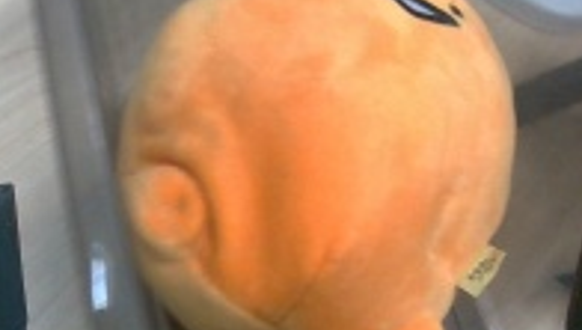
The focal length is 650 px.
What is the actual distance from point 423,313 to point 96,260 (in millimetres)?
133

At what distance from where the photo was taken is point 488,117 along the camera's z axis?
0.19 m

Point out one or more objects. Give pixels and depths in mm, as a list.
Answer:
- plush toy (322,156): 166 mm
- container wall (69,141): 272 mm

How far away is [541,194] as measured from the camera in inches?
11.84

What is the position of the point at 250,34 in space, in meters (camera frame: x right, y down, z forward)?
(-0.012, -0.037, 0.183)

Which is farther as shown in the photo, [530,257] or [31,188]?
[530,257]

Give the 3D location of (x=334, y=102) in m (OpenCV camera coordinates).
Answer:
(0.011, -0.016, 0.169)

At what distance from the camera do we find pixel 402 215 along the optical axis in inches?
6.73

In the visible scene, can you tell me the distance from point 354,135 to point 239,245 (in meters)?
0.04

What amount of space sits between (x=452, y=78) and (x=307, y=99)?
4.3cm

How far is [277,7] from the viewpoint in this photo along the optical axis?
186 mm

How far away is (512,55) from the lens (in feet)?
1.11

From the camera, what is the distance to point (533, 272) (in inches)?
11.09

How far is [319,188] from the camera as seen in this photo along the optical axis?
0.17 metres

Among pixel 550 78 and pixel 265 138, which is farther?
pixel 550 78

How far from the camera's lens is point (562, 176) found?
1.008 feet

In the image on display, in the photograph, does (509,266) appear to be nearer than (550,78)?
Yes

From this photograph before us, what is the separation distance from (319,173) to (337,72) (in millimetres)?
28
